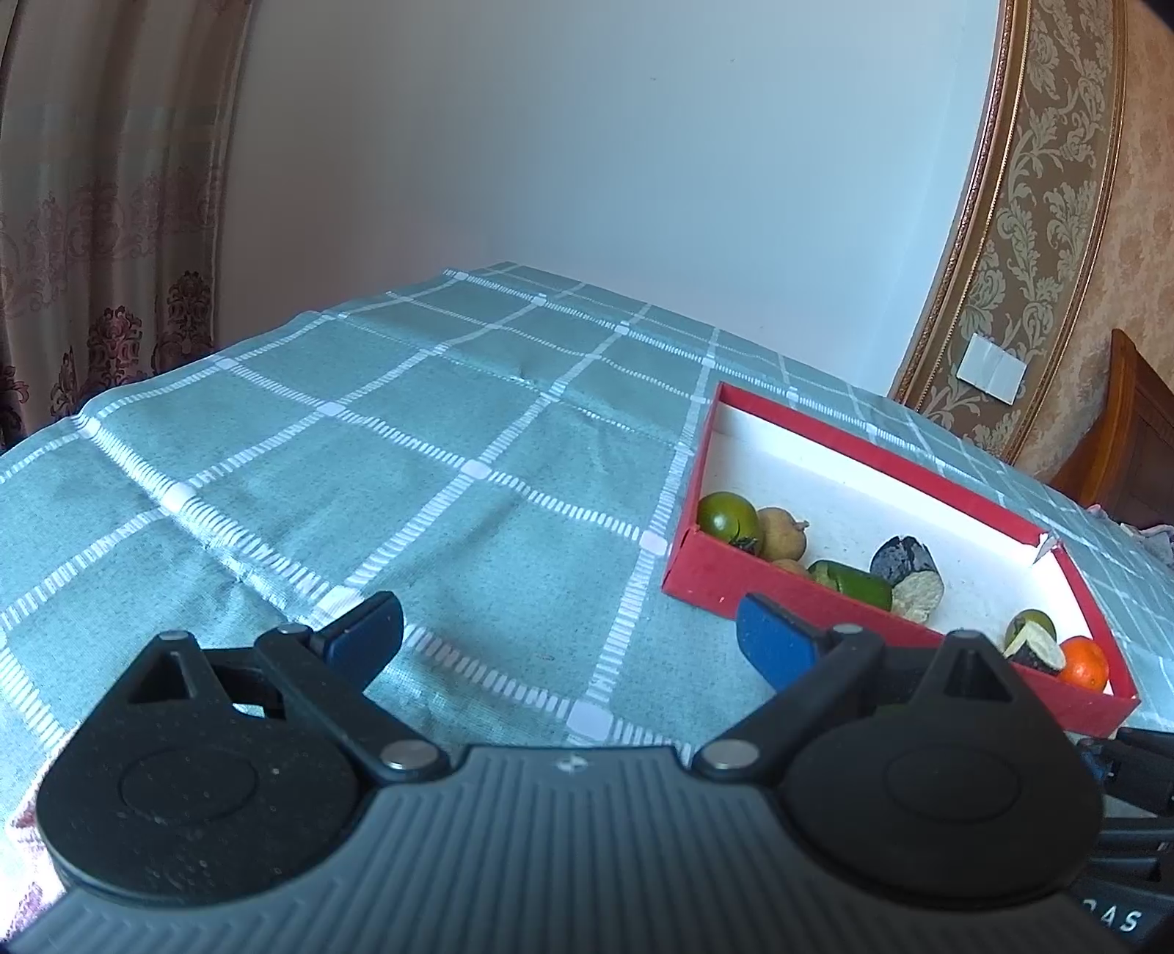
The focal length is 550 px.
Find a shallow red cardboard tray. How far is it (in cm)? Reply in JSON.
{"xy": [711, 574], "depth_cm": 20.6}
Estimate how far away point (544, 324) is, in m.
0.487
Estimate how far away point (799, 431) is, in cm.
35.4
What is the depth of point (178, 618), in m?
0.140
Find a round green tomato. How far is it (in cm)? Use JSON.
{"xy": [727, 514], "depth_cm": 22.2}
